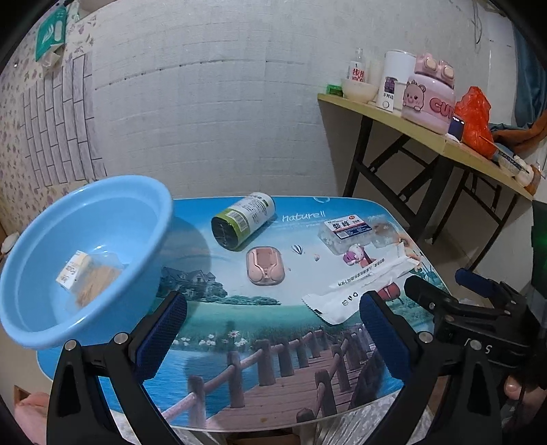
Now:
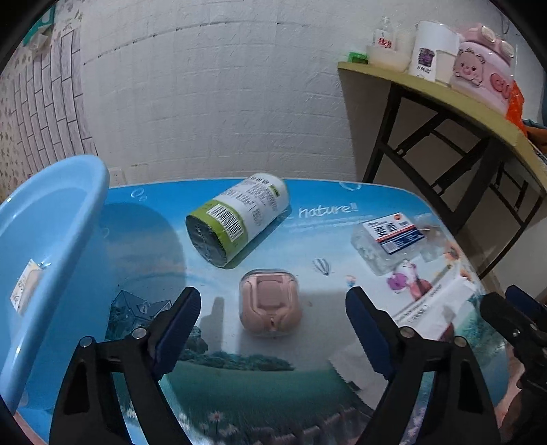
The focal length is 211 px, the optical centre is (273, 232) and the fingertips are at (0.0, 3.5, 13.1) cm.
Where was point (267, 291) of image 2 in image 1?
[263, 257]
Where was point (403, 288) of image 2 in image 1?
[352, 260]
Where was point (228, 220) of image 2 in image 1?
[239, 219]
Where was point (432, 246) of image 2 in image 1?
[382, 237]
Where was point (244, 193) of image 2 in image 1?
[247, 204]
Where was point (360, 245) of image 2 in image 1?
[323, 236]
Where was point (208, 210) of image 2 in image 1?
[226, 213]
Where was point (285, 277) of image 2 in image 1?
[273, 249]
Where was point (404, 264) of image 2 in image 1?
[354, 245]
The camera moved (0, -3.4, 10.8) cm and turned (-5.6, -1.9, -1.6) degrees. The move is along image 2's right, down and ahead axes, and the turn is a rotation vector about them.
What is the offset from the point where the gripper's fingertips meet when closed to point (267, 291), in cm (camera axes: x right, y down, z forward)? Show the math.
Match in image 1: (263, 257)
Lens distortion: small
Corrected for the turn = (263, 257) rotated by (5.6, 1.9, 1.6) degrees = (270, 236)
Parallax in y = 236 - 291 = -55 px
Pixels from centre = 236 - 232 = 4 px
Depth = (focal length * move down - pixels from centre * move ahead) / parallax = (211 * (-3.4) - 4 * 10.8) / (-55) = (-717.4 - 43.2) / (-55) = -760.6 / (-55) = 13.8 cm
Right of the camera = (x - centre x) * depth / focal length = (267 - 273) * 13.8 / 211 = -0.4 cm
Down from the camera = (y - centre y) * depth / focal length = (291 - 232) * 13.8 / 211 = 3.9 cm
From the fingertips = (right, down, depth) - fingertips = (-0.4, 3.9, 13.8) - (0.0, 3.5, 13.1) = (-0.4, 0.4, 0.7) cm
Between the fingers? maybe
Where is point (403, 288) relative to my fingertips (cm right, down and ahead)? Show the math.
Match in image 1: (352, 260)
Lens distortion: too large to triangulate
Estimated depth: about 15.5 cm
Right of the camera: about 11.5 cm
Down from the camera: about 4.9 cm
From the fingertips = (right, down, depth) - fingertips = (11.5, 4.9, 15.5) - (0.0, 3.5, 13.1) = (11.5, 1.4, 2.4) cm
Between the fingers? no
